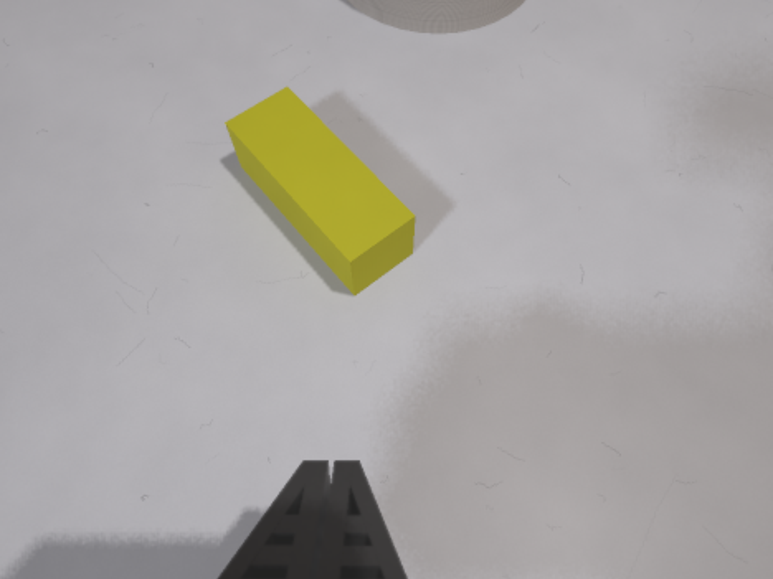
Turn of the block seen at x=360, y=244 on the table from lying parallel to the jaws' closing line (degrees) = 50
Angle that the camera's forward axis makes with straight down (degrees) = 25
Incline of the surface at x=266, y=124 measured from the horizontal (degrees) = 0
